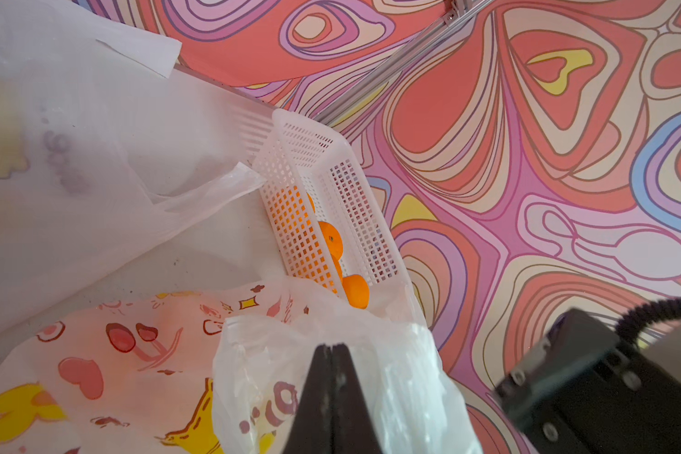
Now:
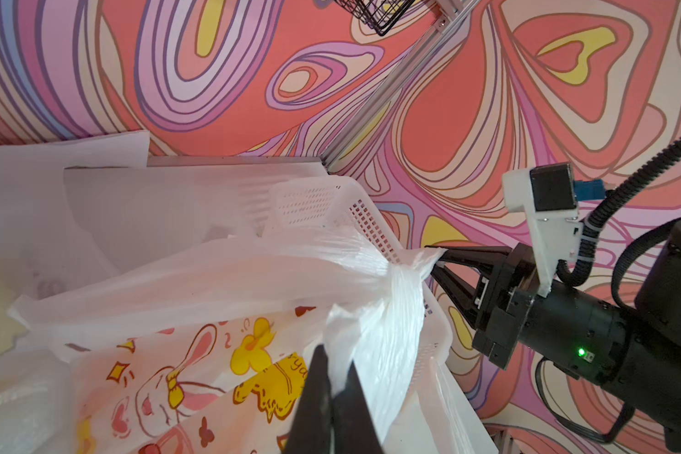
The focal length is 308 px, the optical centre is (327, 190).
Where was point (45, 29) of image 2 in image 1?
out of view
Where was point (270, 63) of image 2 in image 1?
out of view
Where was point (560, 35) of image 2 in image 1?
[549, 50]
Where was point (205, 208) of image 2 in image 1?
[202, 118]
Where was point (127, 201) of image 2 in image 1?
[127, 81]
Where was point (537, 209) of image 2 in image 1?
moved
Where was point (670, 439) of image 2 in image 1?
moved
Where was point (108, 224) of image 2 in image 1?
[106, 93]
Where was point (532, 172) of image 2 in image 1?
moved
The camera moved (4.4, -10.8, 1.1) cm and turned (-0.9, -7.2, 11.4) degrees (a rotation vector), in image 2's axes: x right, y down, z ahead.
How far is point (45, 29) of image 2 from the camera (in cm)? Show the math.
Same point in image 1: out of view, so can't triangulate
Depth by eye ≈ 32.1 cm
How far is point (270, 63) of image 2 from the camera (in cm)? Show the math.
Same point in image 1: out of view, so can't triangulate
Depth by eye ≈ 52.3 cm
